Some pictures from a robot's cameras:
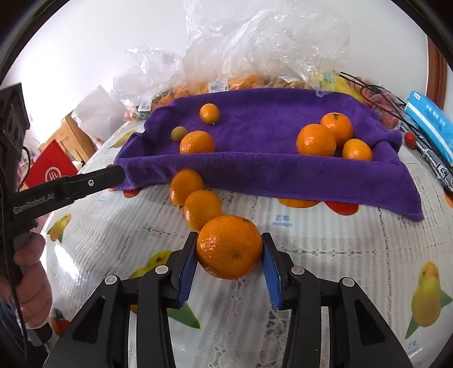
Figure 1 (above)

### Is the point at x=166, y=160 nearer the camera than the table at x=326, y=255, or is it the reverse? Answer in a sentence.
The nearer to the camera, of the point at x=166, y=160 and the table at x=326, y=255, is the table at x=326, y=255.

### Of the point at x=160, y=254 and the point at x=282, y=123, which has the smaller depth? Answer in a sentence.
In the comparison between the point at x=160, y=254 and the point at x=282, y=123, the closer to the camera is the point at x=160, y=254.

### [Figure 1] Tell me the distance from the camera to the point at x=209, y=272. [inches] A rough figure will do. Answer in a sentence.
Along the camera's viewing axis, the point at x=209, y=272 is 4 inches out.

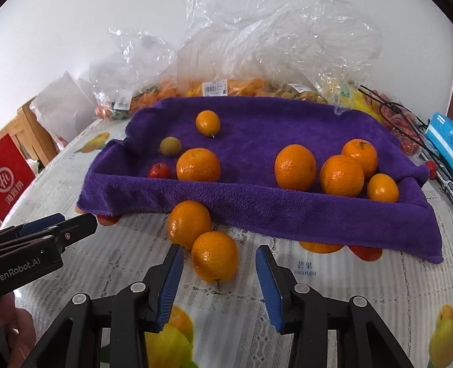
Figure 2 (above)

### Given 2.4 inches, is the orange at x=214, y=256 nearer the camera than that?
no

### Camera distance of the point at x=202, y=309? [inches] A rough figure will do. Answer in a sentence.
The point at x=202, y=309 appears at a camera distance of 4 inches.

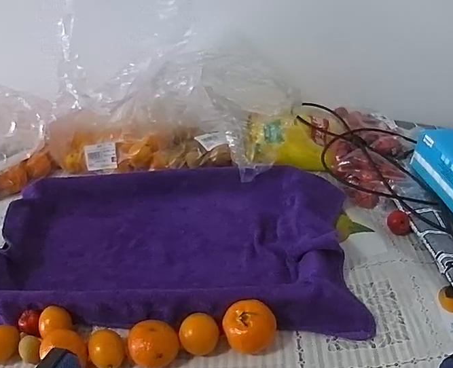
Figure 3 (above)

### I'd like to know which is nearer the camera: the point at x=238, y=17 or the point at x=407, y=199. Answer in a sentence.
Of the point at x=238, y=17 and the point at x=407, y=199, nearest the camera position is the point at x=407, y=199.

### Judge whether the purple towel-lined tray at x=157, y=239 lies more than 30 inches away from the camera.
no

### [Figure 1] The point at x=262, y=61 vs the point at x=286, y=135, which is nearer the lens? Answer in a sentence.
Between the point at x=262, y=61 and the point at x=286, y=135, the one closer to the camera is the point at x=286, y=135.

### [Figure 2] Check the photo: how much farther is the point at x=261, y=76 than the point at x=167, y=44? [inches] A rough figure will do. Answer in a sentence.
Along the viewing axis, the point at x=261, y=76 lies beyond the point at x=167, y=44 by 3 inches.

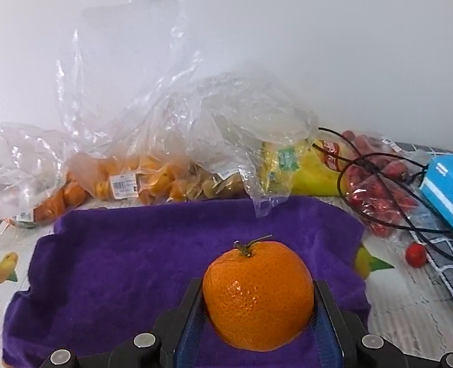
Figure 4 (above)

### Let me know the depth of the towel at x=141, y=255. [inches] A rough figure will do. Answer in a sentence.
Along the camera's viewing axis, the towel at x=141, y=255 is 13 inches out.

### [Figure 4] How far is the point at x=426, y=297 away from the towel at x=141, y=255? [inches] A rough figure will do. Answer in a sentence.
The real-world distance between the point at x=426, y=297 and the towel at x=141, y=255 is approximately 13 inches.

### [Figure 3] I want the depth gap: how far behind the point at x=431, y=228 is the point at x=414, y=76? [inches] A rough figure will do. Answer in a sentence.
The front-to-back separation from the point at x=431, y=228 back to the point at x=414, y=76 is 8 inches.

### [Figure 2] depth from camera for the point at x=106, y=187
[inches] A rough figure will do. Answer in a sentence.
The estimated depth of the point at x=106, y=187 from the camera is 6 inches.

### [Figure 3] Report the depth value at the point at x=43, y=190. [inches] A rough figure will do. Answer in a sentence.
The range from the camera to the point at x=43, y=190 is 20 inches.

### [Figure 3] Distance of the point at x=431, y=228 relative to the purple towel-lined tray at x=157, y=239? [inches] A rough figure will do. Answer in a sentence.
Taking depth into account, the purple towel-lined tray at x=157, y=239 and the point at x=431, y=228 are 12 inches apart.

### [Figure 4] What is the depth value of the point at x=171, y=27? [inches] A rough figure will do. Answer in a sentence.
From where the picture was taken, the point at x=171, y=27 is about 13 inches away.

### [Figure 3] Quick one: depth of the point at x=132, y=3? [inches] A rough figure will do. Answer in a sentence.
Seen from the camera, the point at x=132, y=3 lies at a depth of 19 inches.

